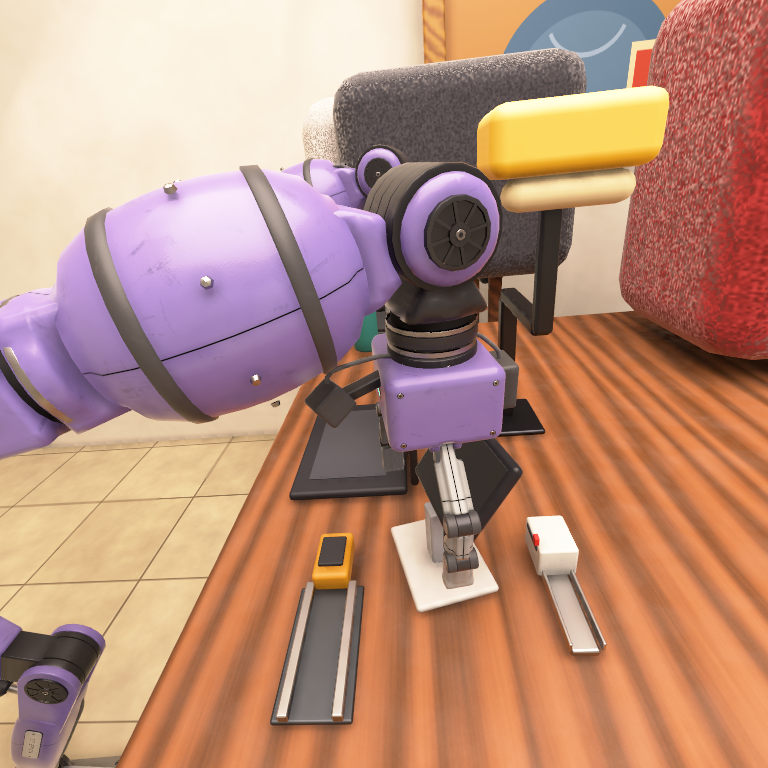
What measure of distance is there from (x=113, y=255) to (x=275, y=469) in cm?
53.7

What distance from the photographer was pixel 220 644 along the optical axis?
41.8 cm

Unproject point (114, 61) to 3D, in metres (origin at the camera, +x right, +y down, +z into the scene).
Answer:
(-0.993, -1.188, 1.545)

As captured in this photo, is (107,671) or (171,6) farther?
(171,6)

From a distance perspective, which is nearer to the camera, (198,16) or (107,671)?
(107,671)

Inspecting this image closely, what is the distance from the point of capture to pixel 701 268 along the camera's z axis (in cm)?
73.5

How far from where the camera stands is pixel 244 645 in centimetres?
41.4

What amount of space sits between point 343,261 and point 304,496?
0.456m

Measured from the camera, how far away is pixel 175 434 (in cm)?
225.0

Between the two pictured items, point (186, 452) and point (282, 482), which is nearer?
point (282, 482)

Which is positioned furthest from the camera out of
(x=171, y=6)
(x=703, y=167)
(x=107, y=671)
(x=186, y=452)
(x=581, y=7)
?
(x=186, y=452)

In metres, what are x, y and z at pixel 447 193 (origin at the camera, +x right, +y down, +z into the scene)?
(0.033, -0.100, 0.219)

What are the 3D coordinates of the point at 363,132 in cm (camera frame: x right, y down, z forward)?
(-5.2, -63.3, 105.5)

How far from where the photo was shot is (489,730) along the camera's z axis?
0.332m

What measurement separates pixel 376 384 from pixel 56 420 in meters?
0.179

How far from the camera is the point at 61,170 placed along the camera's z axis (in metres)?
1.709

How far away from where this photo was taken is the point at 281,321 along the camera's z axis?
193 millimetres

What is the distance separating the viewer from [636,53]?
1.373 m

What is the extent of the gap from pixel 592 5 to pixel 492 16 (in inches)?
12.28

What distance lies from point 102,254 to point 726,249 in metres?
0.864

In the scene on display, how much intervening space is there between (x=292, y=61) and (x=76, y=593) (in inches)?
78.97

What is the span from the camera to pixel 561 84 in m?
0.999

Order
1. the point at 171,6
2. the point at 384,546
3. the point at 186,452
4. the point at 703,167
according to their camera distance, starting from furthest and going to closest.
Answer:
1. the point at 186,452
2. the point at 171,6
3. the point at 703,167
4. the point at 384,546
